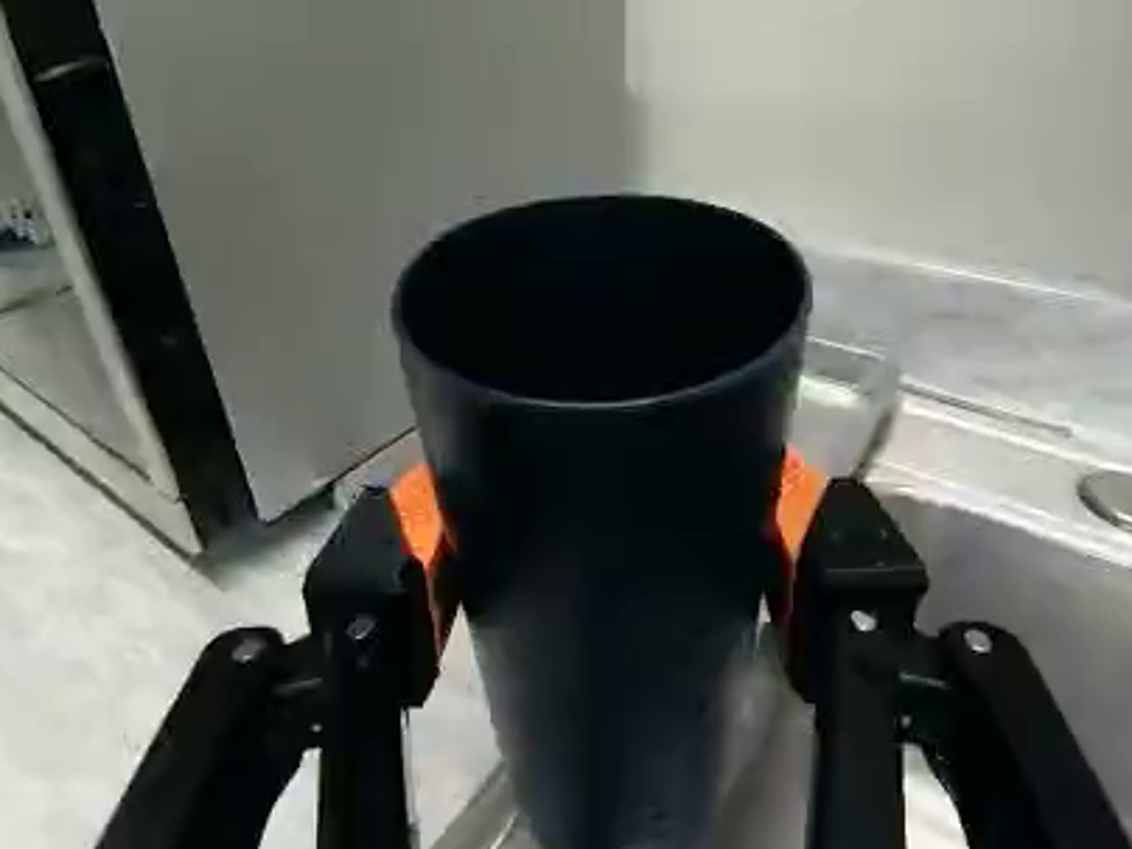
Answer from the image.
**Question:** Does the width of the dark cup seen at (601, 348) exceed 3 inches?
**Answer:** Nope.

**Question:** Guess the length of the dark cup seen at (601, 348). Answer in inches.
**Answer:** 6.2

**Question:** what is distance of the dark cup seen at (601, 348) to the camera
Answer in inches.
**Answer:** 7.0

